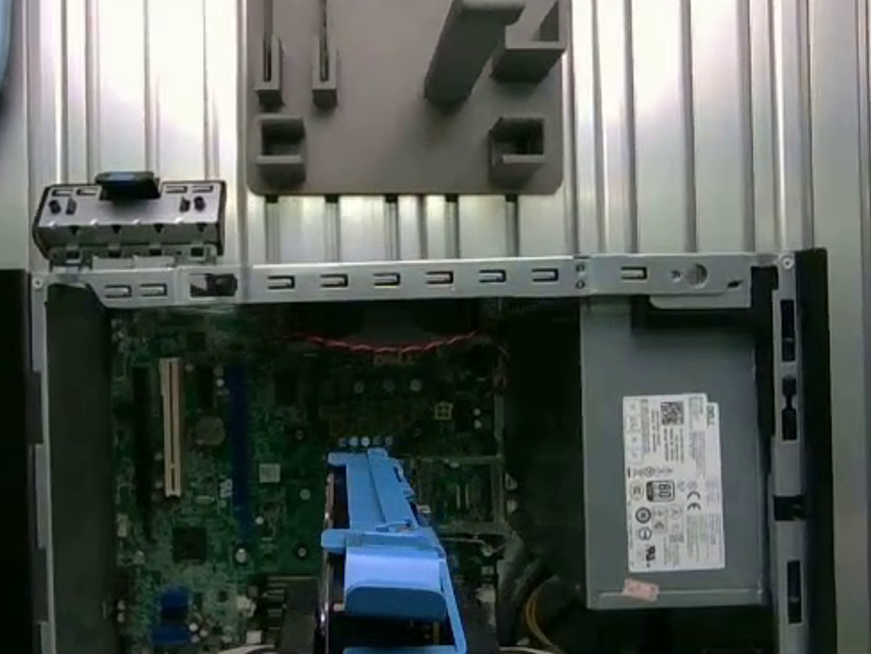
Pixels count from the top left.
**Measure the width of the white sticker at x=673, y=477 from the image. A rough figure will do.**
4 cm or so.

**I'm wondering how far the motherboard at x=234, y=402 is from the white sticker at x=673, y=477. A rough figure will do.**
Straight line: 26 cm.

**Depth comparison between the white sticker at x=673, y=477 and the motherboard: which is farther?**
The motherboard, I'd say.

